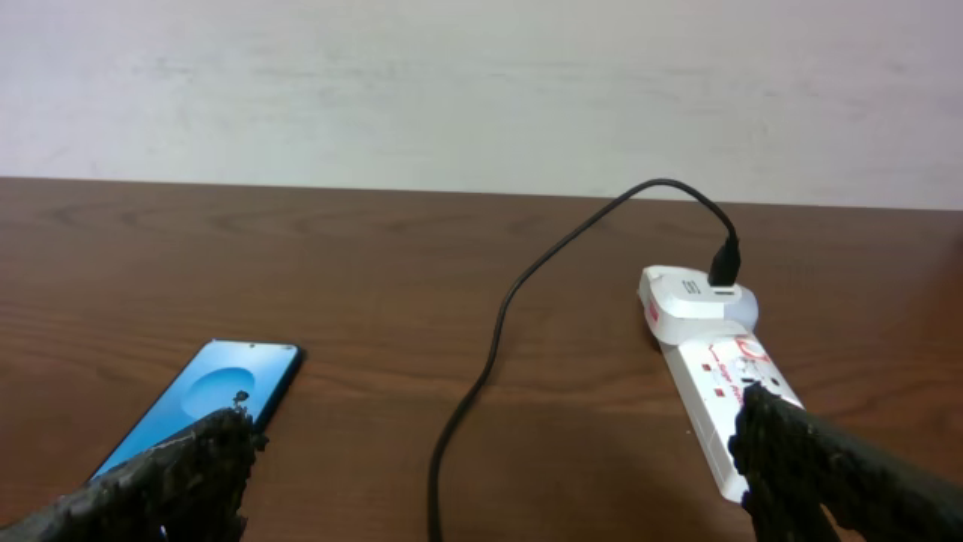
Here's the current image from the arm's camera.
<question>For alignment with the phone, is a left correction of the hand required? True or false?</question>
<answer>True</answer>
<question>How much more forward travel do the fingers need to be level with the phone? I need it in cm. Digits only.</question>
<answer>20.1</answer>
